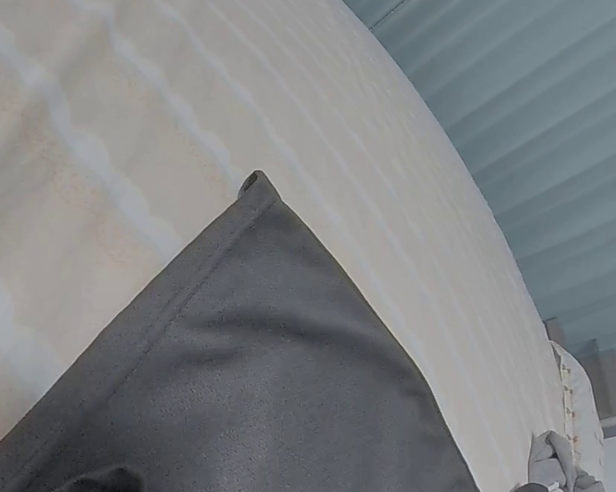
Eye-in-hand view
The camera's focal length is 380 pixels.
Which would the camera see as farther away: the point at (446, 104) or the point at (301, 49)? point at (446, 104)
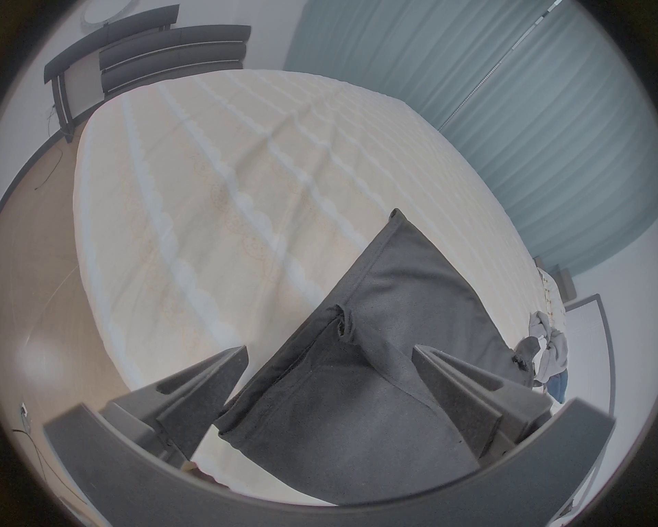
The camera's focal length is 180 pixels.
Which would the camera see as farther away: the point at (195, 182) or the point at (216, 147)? point at (216, 147)
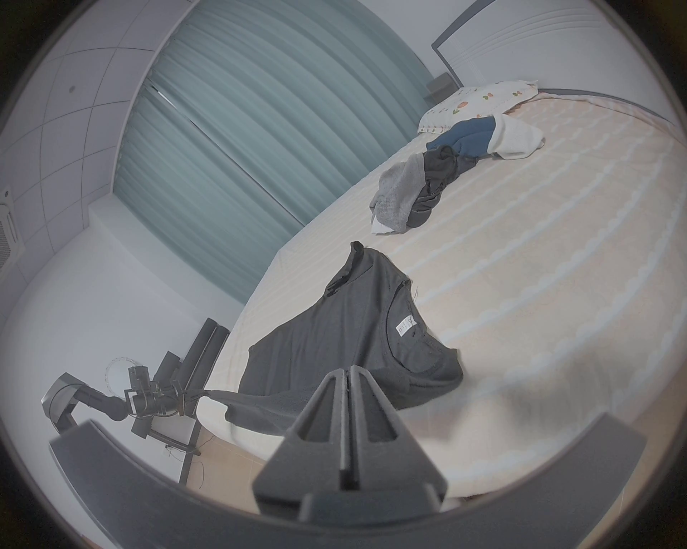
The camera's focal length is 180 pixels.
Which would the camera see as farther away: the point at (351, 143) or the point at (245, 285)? point at (245, 285)
